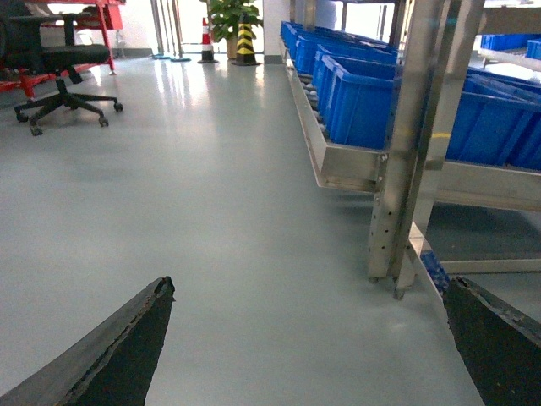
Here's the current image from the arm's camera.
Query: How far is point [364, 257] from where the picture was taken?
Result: about 1018 mm
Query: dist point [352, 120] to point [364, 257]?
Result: about 431 mm
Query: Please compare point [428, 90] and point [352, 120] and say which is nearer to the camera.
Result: point [428, 90]
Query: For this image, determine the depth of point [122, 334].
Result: about 76 mm
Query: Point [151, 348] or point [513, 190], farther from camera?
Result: point [513, 190]
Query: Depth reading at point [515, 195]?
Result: about 847 mm
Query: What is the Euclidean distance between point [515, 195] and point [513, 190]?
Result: about 18 mm
